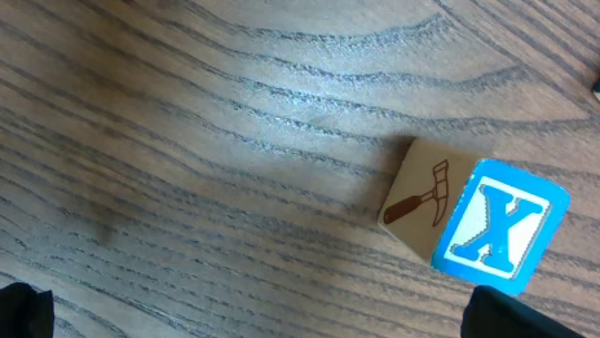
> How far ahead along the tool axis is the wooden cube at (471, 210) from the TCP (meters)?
0.018 m
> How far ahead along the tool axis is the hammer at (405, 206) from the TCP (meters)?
0.034 m
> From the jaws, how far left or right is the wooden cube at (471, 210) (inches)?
right: 2.3 in
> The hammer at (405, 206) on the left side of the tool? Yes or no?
no
